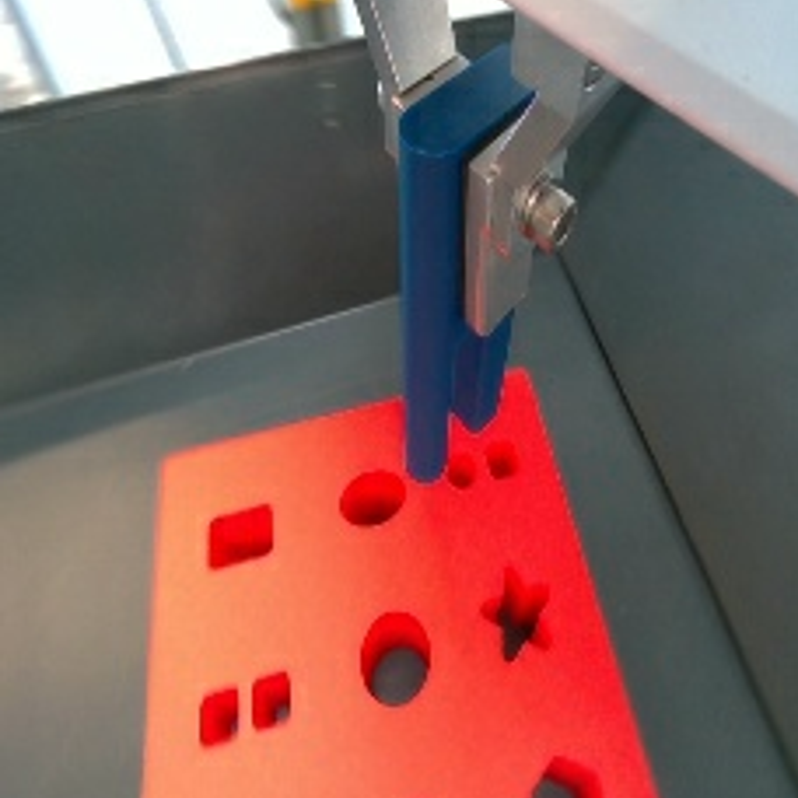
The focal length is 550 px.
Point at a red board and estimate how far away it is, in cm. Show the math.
Location: (295, 558)
Opposite edges: (155, 596), (593, 596)
Size in pixels = 593 - 155 = 438 px
Actual size: about 23.2 cm
Depth = focal length * actual size / size in pixels = 550 * 23.2 / 438 = 29.1 cm
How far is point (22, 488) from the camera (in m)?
0.369
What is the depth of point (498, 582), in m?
0.293
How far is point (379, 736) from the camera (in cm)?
25.9
